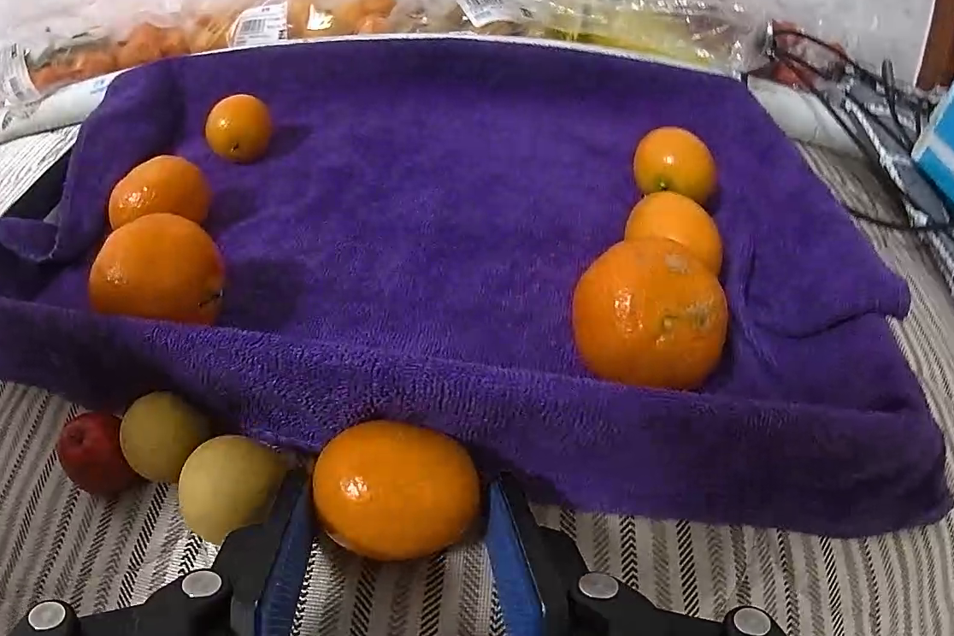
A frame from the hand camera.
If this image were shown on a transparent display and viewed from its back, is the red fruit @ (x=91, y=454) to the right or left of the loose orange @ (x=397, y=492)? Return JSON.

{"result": "right"}

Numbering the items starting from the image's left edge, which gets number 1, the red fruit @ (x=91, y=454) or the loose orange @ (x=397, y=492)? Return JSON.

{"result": "the red fruit"}

